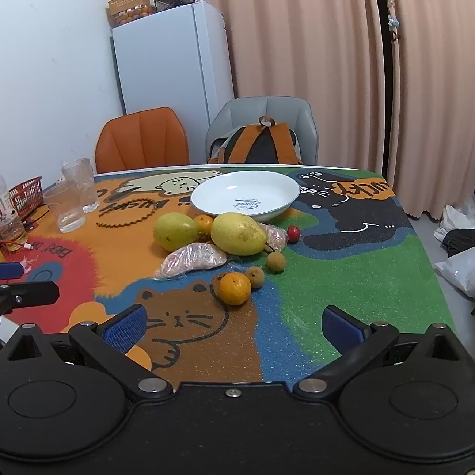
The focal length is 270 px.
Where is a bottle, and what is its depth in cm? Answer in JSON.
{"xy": [3, 208], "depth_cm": 46.0}
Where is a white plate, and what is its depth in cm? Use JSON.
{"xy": [247, 196], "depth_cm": 56.3}
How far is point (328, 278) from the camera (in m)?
0.350
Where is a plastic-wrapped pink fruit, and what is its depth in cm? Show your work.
Location: (194, 261)
Endpoints: (161, 265), (222, 251)
Size in pixels = √((222 - 161)² + (265 - 251)²) = 63 px
True size ≈ 9.2 cm
Depth = focal length · true size / size in pixels = 270 · 9.2 / 63 = 39.4 cm
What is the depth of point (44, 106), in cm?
84.3
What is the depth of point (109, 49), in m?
1.122
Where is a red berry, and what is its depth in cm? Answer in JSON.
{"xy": [294, 234], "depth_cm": 41.4}
